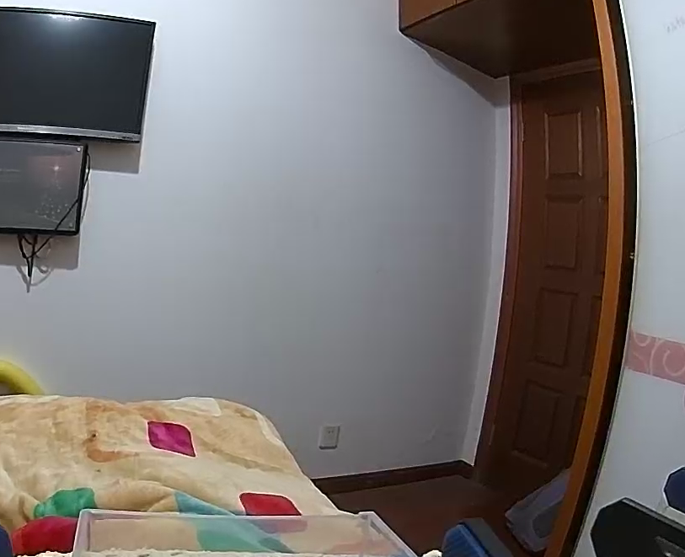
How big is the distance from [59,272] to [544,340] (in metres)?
1.94

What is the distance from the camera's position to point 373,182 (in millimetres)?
2082

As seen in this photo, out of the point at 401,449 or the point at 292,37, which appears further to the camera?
the point at 401,449

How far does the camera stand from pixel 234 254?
175.9 centimetres

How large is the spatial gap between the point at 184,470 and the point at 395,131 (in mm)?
1765

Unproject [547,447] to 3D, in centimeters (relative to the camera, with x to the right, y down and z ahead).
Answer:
(93.1, 68.3, 207.6)

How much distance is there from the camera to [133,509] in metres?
0.59

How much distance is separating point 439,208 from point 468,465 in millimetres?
1254

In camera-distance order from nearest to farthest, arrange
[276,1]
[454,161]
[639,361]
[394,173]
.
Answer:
[639,361] → [276,1] → [394,173] → [454,161]

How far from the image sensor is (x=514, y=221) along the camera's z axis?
241.4 centimetres

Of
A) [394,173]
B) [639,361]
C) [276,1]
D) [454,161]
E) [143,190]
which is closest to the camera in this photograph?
[639,361]

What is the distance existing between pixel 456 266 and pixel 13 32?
2.00 m

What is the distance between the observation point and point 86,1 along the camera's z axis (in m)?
1.43

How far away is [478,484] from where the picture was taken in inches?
93.14

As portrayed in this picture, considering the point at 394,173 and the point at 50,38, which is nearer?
the point at 50,38

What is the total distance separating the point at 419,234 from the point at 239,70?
99.9 cm

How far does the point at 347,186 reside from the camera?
6.609ft

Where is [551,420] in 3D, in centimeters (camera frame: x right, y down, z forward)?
(93.8, 56.5, 208.7)

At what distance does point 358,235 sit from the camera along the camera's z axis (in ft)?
6.73

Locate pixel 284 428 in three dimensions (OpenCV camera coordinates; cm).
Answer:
(-21.5, 56.9, 190.9)

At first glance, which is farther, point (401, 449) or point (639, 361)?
point (401, 449)

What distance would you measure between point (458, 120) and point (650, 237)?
1.28m

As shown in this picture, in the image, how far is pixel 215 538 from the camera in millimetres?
455
